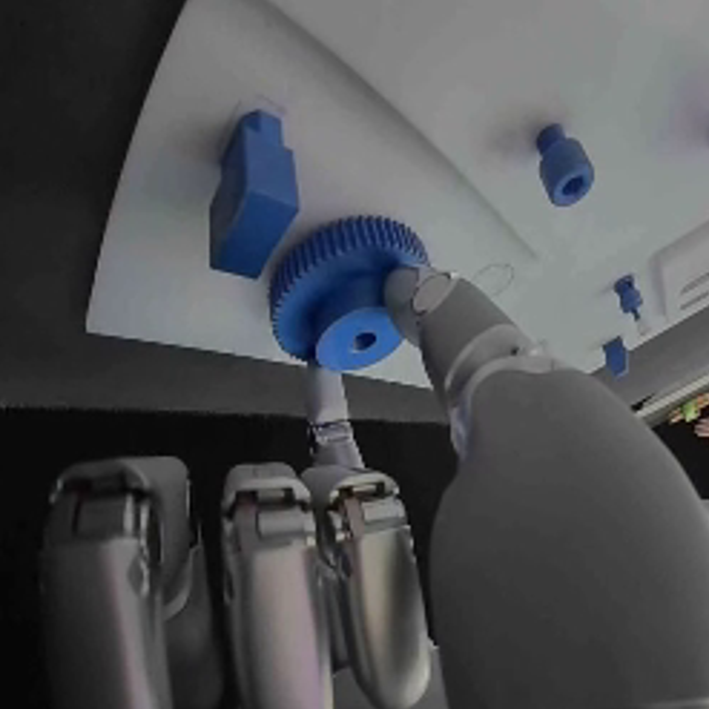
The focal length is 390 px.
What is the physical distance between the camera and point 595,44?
0.065 m

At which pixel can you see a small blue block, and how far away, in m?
(248, 188), 0.071 m

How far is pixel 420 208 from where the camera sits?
0.121m

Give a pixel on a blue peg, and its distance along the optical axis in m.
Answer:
[566,167], 0.079 m

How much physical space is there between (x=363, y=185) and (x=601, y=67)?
0.220 ft

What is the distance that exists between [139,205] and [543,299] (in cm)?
18.2

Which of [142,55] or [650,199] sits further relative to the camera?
[650,199]

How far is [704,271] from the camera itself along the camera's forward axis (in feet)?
0.586

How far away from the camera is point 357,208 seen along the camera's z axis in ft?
0.379

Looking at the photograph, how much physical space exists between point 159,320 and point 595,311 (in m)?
0.236

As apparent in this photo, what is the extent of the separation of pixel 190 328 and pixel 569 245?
146 millimetres

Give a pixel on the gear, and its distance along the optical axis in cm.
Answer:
[351, 288], 13.1 cm

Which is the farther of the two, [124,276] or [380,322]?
[380,322]

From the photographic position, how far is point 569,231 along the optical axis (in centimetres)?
12.4

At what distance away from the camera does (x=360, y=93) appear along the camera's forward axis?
8.6 centimetres

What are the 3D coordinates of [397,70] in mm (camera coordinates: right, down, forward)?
(6, -44, 69)

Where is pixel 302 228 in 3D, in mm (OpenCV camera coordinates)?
(-16, -31, 117)

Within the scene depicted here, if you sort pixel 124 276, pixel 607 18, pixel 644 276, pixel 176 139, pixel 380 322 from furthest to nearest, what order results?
pixel 644 276 → pixel 380 322 → pixel 124 276 → pixel 176 139 → pixel 607 18

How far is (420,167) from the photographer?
108mm

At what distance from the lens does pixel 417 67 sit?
6.9 cm
